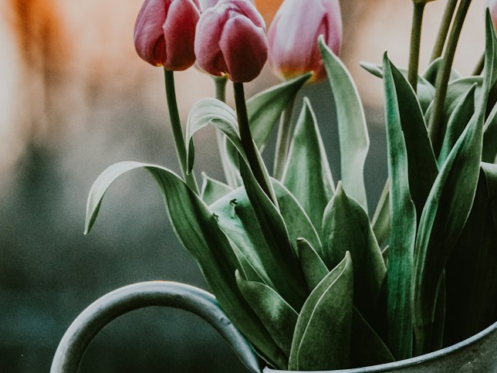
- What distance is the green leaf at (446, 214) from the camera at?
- 104.1 cm
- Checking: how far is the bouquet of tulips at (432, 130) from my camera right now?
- 110.1 cm
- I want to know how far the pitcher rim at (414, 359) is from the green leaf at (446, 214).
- 8.3 cm
